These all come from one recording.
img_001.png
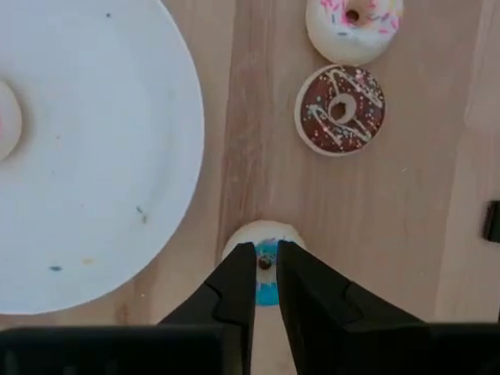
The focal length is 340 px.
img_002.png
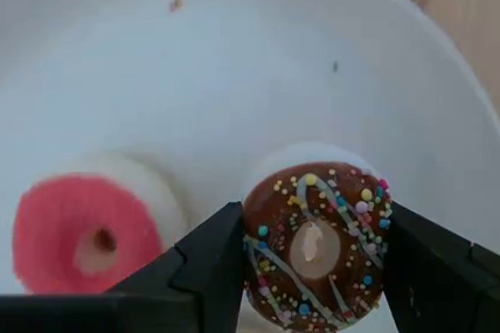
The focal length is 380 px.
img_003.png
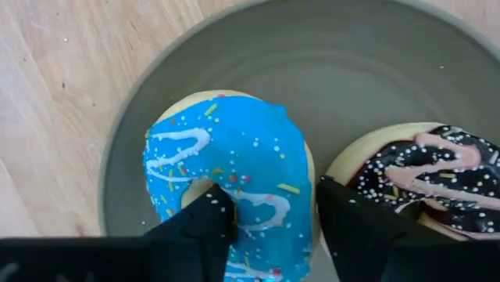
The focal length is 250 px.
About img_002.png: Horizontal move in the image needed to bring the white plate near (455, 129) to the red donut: left.
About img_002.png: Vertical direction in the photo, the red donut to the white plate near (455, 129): up.
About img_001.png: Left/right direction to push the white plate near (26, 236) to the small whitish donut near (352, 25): right.
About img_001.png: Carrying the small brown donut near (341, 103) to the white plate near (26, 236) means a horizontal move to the left in the frame.
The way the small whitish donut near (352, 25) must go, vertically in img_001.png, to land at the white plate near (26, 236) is down.
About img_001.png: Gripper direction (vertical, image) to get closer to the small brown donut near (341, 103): up.
